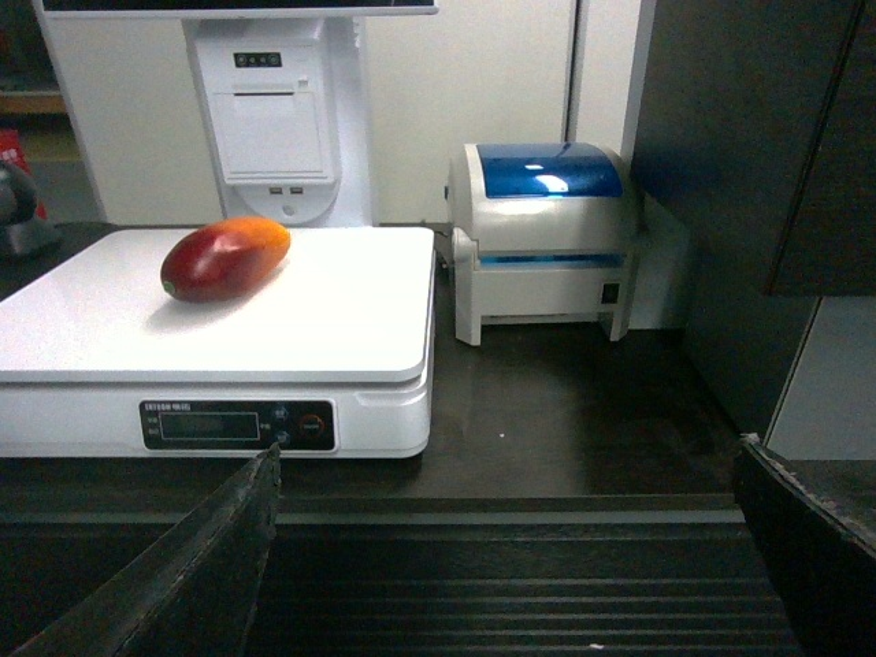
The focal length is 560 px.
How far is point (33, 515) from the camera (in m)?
0.374
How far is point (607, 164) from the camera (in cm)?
50.9
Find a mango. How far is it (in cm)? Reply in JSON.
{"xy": [222, 259], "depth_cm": 41.7}
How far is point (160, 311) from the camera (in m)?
0.431
